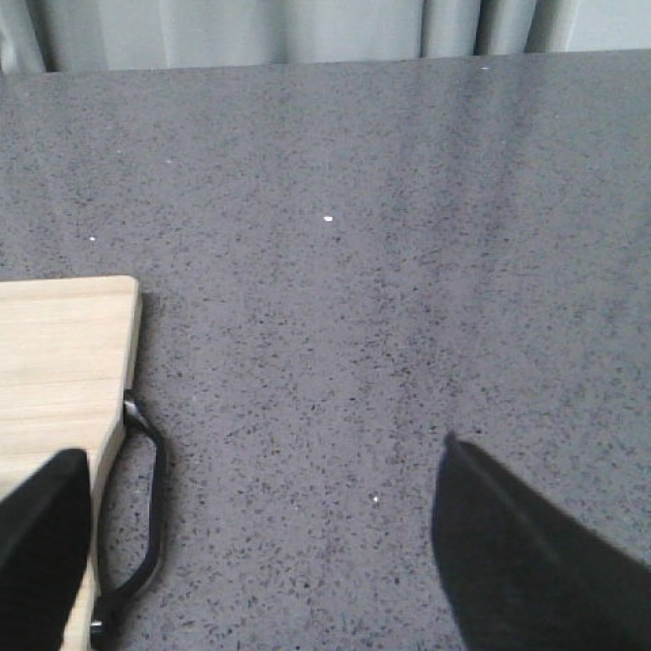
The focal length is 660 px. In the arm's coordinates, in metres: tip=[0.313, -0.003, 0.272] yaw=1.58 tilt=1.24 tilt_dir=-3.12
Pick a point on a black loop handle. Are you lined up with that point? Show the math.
Black loop handle: at (111, 602)
Where the gripper would land if lowered straight down: below the picture
Gap right in the picture ~ -0.068 m
Gap up in the picture ~ 0.051 m
Picture right, in the arm's axes = (cos(yaw), sin(yaw)) = (cos(1.58), sin(1.58)) = (-0.009, 1.000)
Picture up, in the arm's axes = (-sin(yaw), cos(yaw)) = (-1.000, -0.009)
Move = gap right * picture right + gap up * picture up = -0.068 * (-0.009, 1.000) + 0.051 * (-1.000, -0.009) = (-0.050, -0.068) m
New position = tip + move = (0.313, -0.003) + (-0.050, -0.068) = (0.263, -0.071) m
Distance to move = sqrt((-0.050)**2 + (-0.068)**2) = 0.084 m
Lined up (within 0.02 m)? 0.084 >= 0.02, so no
